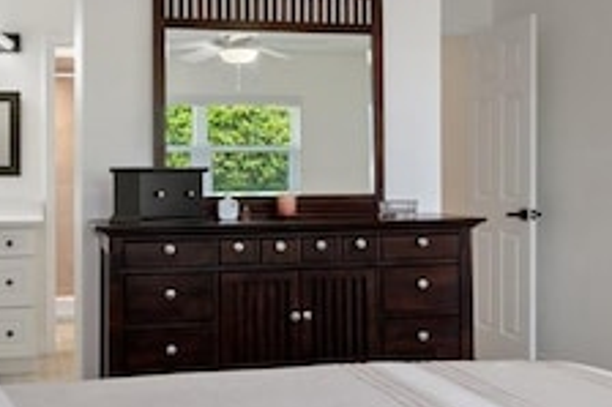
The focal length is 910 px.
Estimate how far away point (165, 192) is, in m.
3.574
